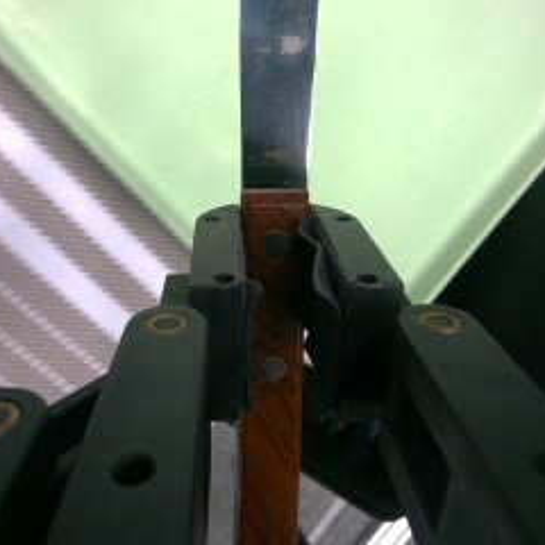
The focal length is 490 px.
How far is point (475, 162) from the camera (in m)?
0.23
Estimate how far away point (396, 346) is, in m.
0.08
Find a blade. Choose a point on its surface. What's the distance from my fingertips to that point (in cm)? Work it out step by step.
Where the fingertips would meet: at (283, 300), depth ~ 11.2 cm
Blade: at (280, 21), depth ~ 9.4 cm
Forward = object depth - fingertip depth = 9.4 - 11.2 = -1.8 cm
Right of the fingertips ~ -0.2 cm
Down from the fingertips ~ -5.5 cm
Distance = sqrt(forward**2 + right**2 + down**2) = sqrt((-1.8)**2 + (-0.2)**2 + (-5.5)**2) = 5.8 cm
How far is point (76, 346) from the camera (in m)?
0.18
